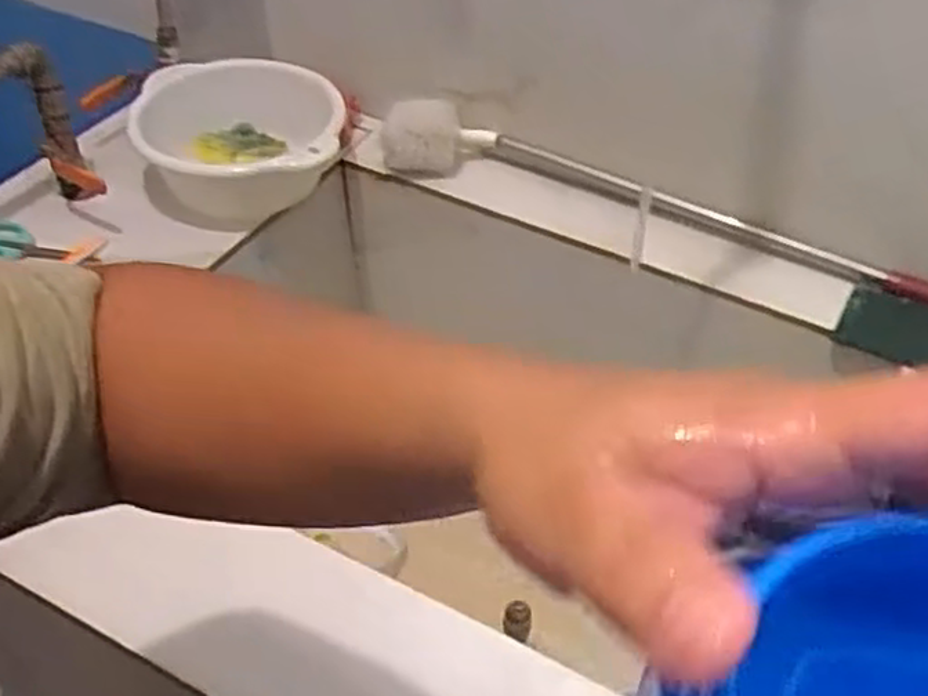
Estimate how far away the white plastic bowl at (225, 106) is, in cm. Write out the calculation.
Opposite edges: (126, 123), (344, 123)
Real size ≈ 21.4 cm
Size in the image = 344 - 126 = 218 px
Focal length ≈ 990 px
Depth = focal length * real size / size in the image = 990 * 21.4 / 218 = 97.2 cm
